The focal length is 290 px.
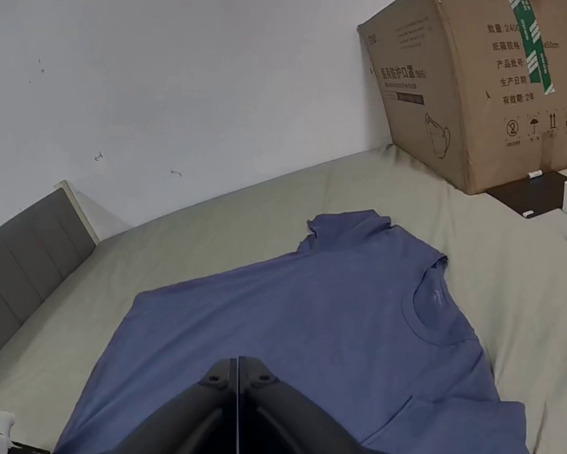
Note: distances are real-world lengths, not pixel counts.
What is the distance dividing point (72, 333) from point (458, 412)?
840 mm

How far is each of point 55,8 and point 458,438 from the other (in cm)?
183.4

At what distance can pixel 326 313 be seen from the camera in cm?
46.5

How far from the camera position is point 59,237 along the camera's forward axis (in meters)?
1.076

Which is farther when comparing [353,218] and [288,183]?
[288,183]

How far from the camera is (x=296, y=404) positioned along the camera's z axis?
74 millimetres

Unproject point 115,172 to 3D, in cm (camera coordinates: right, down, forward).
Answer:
(-77.9, -26.7, 121.4)

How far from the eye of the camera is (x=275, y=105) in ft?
3.684

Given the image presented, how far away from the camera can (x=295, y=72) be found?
3.509 ft

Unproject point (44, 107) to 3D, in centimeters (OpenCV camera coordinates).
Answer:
(-113.5, -61.3, 103.4)

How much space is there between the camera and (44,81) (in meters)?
0.976

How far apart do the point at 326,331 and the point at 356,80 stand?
1020 millimetres

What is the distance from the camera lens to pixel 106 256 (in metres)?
1.085

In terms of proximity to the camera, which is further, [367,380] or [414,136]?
[414,136]

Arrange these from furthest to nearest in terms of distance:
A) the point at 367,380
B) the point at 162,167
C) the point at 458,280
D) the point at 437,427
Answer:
the point at 162,167 → the point at 458,280 → the point at 367,380 → the point at 437,427

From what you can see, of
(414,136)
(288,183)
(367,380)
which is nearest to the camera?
(367,380)

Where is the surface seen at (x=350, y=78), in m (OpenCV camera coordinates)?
(0.284, -0.592, 1.081)

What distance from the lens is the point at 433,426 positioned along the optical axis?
0.829 feet

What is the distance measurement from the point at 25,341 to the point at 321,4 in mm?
1606

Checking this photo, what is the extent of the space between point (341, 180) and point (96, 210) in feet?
3.887

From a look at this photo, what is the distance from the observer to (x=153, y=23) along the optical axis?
3.073ft

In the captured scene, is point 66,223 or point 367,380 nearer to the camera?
point 367,380

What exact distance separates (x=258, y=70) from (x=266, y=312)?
0.945m
